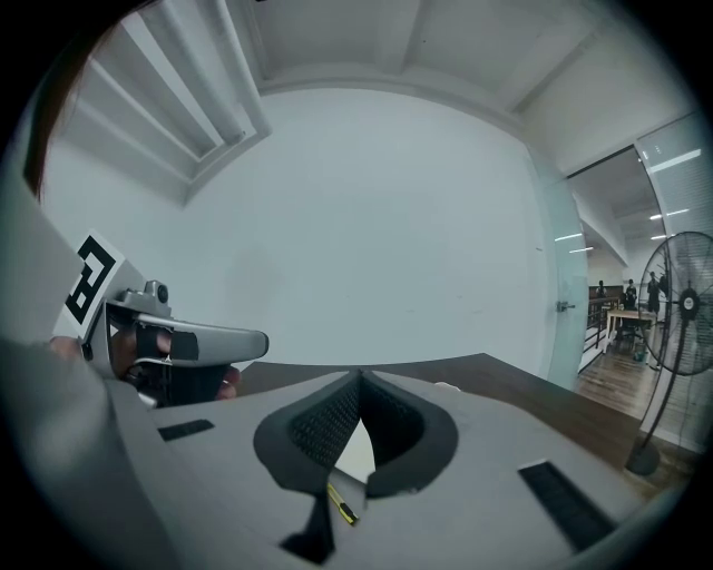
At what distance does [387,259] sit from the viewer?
0.797m

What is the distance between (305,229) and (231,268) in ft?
1.422

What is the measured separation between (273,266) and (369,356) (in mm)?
634

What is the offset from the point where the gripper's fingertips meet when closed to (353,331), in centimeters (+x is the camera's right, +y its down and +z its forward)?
(-2.0, 16.1, 67.2)

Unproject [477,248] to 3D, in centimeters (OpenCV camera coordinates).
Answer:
(67.4, -21.2, 84.0)

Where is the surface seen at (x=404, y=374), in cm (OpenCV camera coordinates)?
(19.8, 38.6, 67.1)

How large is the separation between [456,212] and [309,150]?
895 millimetres

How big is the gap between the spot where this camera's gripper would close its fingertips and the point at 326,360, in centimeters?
74.3

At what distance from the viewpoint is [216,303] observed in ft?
2.362

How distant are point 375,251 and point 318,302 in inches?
14.37

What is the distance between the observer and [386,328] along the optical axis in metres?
0.789

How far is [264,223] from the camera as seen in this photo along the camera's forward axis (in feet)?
2.460

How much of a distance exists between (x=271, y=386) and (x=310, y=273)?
506 millimetres

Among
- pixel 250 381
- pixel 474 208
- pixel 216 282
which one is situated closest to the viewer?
pixel 250 381

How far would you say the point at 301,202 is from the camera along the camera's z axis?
0.767 metres

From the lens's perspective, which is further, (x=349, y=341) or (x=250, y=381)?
(x=349, y=341)

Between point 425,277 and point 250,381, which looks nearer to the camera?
point 250,381

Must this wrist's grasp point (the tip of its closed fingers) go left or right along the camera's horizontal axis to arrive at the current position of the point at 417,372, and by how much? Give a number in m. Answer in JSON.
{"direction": "right", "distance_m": 0.267}

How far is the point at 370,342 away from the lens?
783 mm

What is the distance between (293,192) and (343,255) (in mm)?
426

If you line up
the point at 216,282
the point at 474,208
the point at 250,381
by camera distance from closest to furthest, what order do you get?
the point at 250,381 < the point at 216,282 < the point at 474,208

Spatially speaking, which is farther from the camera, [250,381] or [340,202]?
[340,202]

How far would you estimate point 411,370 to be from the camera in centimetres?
71.1

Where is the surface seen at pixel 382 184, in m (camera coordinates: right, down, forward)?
(0.122, -0.534, 0.803)

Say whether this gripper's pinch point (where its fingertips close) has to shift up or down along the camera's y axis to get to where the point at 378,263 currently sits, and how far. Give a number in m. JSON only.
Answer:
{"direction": "up", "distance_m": 0.160}

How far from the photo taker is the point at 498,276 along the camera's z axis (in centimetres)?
85.0

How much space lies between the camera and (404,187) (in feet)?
2.669
